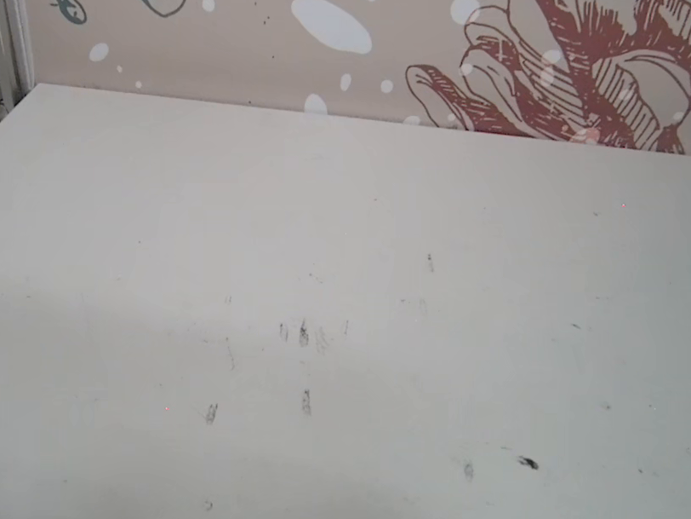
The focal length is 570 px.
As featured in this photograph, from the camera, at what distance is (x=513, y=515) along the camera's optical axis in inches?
8.92

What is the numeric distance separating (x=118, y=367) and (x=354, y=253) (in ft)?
0.463

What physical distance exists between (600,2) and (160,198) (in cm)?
32.3

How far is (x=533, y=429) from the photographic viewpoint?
258mm

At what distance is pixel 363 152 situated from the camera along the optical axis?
1.330 ft

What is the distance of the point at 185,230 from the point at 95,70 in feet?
0.774

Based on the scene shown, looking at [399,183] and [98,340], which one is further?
[399,183]

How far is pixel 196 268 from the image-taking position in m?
0.290

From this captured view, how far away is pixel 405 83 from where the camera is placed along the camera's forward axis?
1.562 ft

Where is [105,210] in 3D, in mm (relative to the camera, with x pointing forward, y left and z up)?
(312, 139, 27)

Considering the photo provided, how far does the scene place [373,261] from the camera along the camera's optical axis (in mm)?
321

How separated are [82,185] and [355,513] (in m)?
0.237

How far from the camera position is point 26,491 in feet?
0.601

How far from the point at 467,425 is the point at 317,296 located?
85 millimetres

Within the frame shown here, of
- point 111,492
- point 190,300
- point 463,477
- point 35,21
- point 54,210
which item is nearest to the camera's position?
point 111,492

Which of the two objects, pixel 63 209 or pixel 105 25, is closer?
pixel 63 209

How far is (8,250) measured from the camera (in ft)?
0.890

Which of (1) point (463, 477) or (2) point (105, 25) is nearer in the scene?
(1) point (463, 477)

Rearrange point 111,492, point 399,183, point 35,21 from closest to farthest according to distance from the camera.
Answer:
point 111,492
point 399,183
point 35,21

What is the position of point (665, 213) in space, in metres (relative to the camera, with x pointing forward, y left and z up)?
(0.401, -0.173, 0.024)

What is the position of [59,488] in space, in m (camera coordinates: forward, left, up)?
(0.187, 0.103, -0.078)

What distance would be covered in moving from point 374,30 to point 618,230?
0.207 metres

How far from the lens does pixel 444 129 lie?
446 mm
